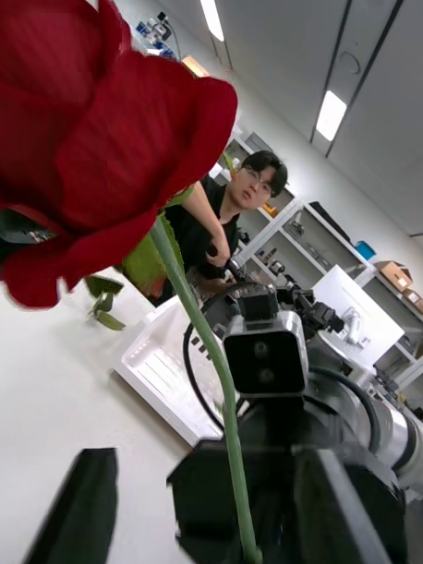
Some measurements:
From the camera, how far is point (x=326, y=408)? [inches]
9.4 in
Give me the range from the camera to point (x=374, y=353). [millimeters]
2640 mm
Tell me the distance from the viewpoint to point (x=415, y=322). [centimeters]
547.5 cm
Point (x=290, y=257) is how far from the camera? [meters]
5.688 m
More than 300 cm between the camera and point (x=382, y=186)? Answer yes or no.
yes
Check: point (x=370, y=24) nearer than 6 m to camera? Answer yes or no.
yes
